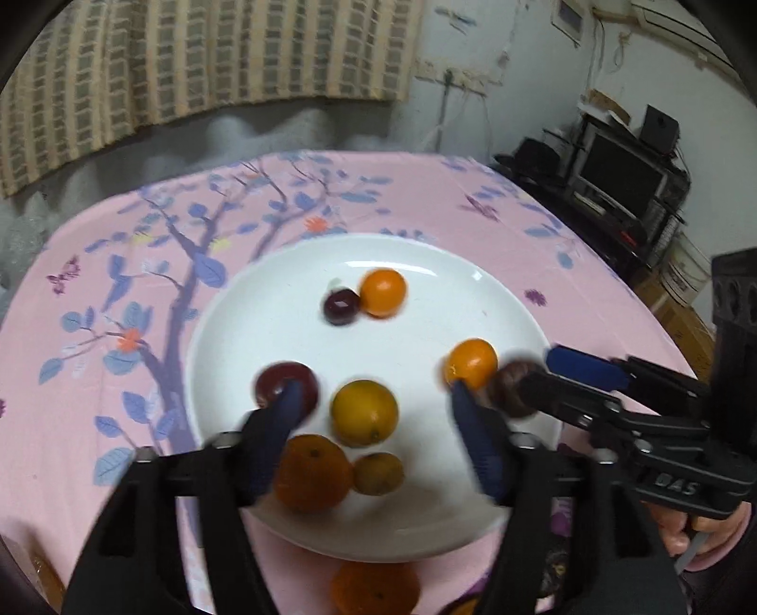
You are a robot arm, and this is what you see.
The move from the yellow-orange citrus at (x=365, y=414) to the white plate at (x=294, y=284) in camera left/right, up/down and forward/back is 63 mm left, 76 mm up and 94 mm forward.
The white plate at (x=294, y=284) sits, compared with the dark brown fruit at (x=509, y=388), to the left in the photo.
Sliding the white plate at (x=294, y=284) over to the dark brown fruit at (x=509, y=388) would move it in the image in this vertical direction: down.
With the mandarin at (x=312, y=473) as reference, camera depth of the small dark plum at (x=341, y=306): farther.
